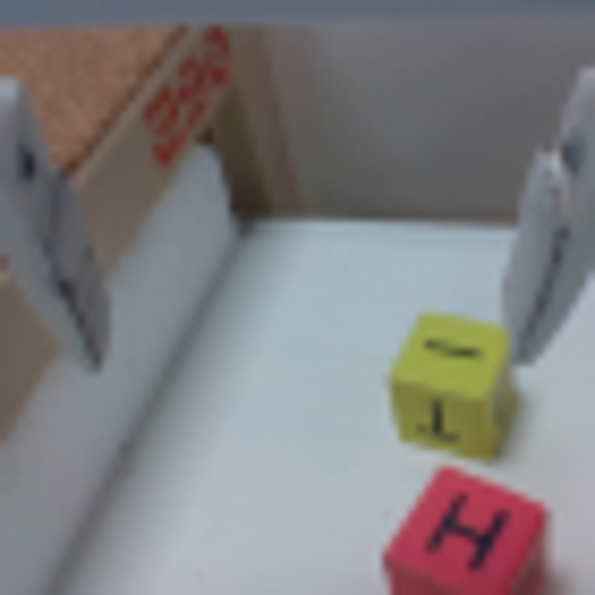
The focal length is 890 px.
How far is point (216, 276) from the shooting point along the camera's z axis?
39.5 centimetres

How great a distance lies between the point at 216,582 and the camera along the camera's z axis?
11.30 inches

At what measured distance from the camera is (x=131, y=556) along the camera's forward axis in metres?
0.300

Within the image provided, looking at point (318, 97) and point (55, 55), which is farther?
point (318, 97)

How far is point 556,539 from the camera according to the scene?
27.5cm

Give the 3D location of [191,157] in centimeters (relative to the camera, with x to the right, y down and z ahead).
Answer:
(-4.2, -5.6, 36.0)

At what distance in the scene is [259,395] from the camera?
0.343 metres

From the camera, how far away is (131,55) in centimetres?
31.7

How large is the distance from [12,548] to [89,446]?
0.045 m

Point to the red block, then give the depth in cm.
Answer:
(454, 548), 24.1 cm

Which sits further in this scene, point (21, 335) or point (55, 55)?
point (55, 55)

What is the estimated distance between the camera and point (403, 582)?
24.6 centimetres

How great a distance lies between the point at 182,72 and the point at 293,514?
6.48 inches

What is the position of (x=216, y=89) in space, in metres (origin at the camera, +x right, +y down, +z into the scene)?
(-0.032, -0.083, 0.360)

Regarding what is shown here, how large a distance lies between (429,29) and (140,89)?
0.198m

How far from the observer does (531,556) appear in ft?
0.796

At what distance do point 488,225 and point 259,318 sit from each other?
0.203 m

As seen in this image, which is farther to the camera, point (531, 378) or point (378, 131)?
point (378, 131)

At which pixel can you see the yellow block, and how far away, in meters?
(454, 378), 0.282 meters
